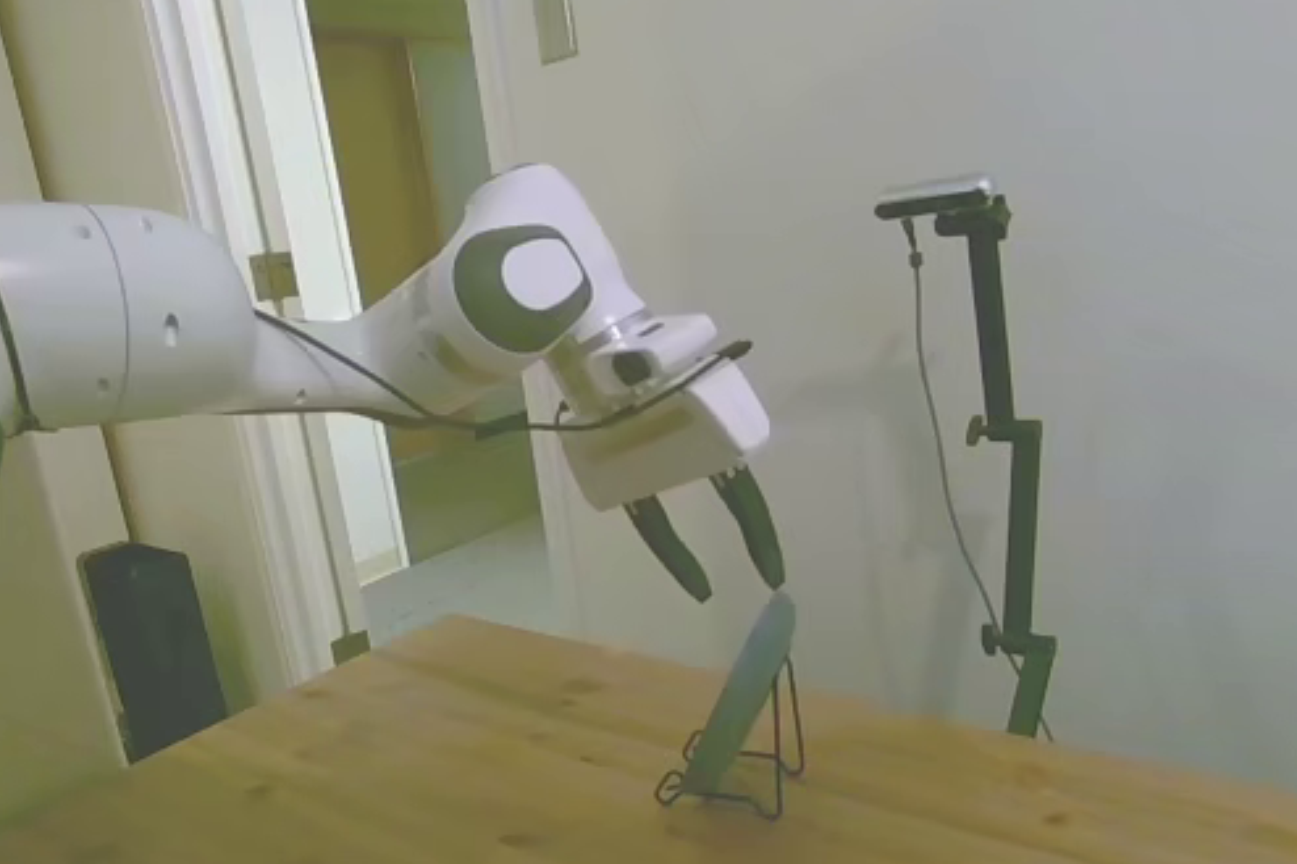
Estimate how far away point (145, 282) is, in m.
0.48
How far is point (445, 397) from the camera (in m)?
0.71
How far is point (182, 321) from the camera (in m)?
0.50
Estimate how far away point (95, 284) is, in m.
0.47
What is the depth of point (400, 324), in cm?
68.9
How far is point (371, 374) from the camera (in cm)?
71.4
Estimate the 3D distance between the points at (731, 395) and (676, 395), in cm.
3.8
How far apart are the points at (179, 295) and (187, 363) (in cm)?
3.3
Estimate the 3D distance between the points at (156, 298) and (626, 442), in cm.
37.4
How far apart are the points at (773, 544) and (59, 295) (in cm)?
48.4
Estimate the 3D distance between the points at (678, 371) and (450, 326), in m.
0.15
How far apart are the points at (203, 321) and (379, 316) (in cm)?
21.7
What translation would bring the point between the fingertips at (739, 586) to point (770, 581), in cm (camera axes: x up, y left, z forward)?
0.8, -1.7, -4.6
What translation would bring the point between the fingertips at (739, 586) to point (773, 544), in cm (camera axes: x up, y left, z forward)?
3.4, -1.9, -4.3
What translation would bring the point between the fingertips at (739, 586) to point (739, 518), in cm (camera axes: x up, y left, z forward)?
5.4, 0.7, -5.5
